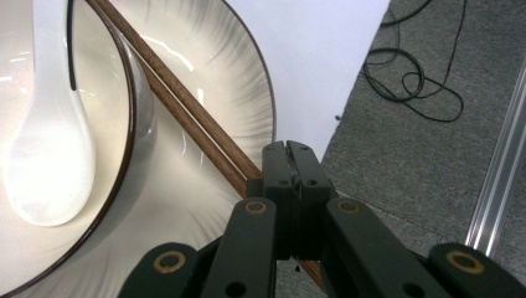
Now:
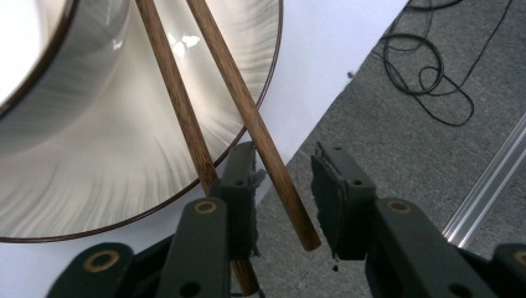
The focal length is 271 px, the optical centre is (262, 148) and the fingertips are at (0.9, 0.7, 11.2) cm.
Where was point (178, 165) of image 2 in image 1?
[212, 229]
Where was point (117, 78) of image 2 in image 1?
[157, 160]
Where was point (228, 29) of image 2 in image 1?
[228, 105]
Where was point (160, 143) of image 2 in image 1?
[193, 213]
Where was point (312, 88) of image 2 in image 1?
[308, 138]
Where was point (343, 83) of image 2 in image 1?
[333, 126]
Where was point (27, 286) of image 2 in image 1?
out of view
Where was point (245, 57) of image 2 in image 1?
[248, 126]
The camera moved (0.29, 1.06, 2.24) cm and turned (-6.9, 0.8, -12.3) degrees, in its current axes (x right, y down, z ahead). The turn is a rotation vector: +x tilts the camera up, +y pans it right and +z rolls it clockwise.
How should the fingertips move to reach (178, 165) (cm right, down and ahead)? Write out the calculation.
In image 1: (212, 229)
Lens distortion: small
Corrected for the turn = (212, 229) rotated by (6.9, -0.8, 12.3) degrees = (197, 182)
Disparity in x = 197 - 178 = 19 px
Pixels from centre = 197 - 262 = -65 px
Depth = (focal length * move right - pixels from centre * move ahead) / disparity = (271 * 0.29 - (-65) * 2.24) / 19 = (78.59 - (-145.6)) / 19 = 224.19 / 19 = 11.8 cm
Right of the camera = (x - centre x) * depth / focal length = (178 - 262) * 11.8 / 271 = -3.7 cm
Down from the camera = (y - centre y) * depth / focal length = (165 - 148) * 11.8 / 271 = 0.7 cm
From the fingertips = (right, down, depth) - fingertips = (-3.7, 0.7, 11.8) - (0.9, 0.7, 11.2) = (-4.6, 0.0, 0.6) cm
Would the fingertips close on that exact spot? maybe
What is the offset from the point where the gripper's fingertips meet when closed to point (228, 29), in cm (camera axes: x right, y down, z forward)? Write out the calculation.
In image 1: (228, 105)
Lens distortion: small
Corrected for the turn = (228, 105) rotated by (6.9, -0.8, 12.3) degrees = (237, 64)
Disparity in y = 64 - 29 = 35 px
Pixels from centre = 64 - 148 = -84 px
Depth = (focal length * move down - pixels from centre * move ahead) / disparity = (271 * 1.06 - (-84) * 2.24) / 35 = (287.26 - (-188.16)) / 35 = 475.42 / 35 = 13.6 cm
Right of the camera = (x - centre x) * depth / focal length = (228 - 262) * 13.6 / 271 = -1.7 cm
Down from the camera = (y - centre y) * depth / focal length = (29 - 148) * 13.6 / 271 = -6.0 cm
From the fingertips = (right, down, depth) - fingertips = (-1.7, -6.0, 13.6) - (0.9, 0.7, 11.2) = (-2.6, -6.7, 2.4) cm
Would the fingertips close on that exact spot? no
